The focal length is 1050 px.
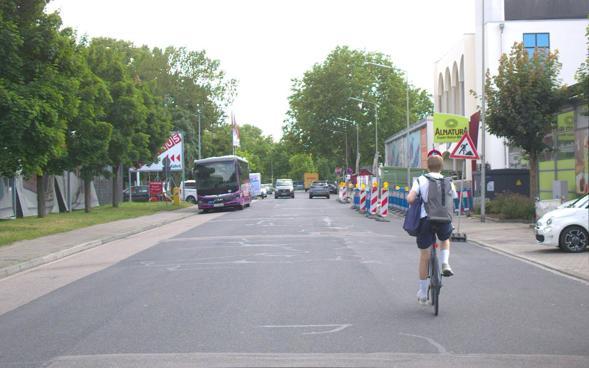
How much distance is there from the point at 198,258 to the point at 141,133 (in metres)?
32.0

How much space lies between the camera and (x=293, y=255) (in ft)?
72.9

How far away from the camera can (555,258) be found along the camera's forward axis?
22.0m

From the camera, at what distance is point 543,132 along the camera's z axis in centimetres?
3894

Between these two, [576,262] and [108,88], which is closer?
[576,262]

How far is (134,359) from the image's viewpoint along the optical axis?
31.1 ft

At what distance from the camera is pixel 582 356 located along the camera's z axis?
31.4 feet

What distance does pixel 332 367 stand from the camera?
892cm

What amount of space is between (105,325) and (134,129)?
42.1 m

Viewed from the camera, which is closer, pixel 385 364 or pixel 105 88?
pixel 385 364

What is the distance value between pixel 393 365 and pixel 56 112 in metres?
27.2

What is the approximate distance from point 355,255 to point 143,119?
32820 millimetres

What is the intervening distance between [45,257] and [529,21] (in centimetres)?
5156

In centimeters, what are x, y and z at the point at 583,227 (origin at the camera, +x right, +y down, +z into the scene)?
(632, 101, 2281)

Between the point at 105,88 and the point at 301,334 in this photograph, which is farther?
the point at 105,88

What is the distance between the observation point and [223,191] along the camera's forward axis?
6101 cm

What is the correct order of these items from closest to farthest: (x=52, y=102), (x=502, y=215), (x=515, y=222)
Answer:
(x=52, y=102), (x=515, y=222), (x=502, y=215)

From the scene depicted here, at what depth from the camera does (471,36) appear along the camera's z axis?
247 ft

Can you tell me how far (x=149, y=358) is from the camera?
946cm

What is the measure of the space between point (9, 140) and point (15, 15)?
4.53 metres

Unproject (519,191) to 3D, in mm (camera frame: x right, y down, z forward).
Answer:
(10310, 523, 47706)

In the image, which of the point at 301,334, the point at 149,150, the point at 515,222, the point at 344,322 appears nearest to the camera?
the point at 301,334

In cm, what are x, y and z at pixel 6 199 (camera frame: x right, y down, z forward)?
(-1184, 79, 4352)
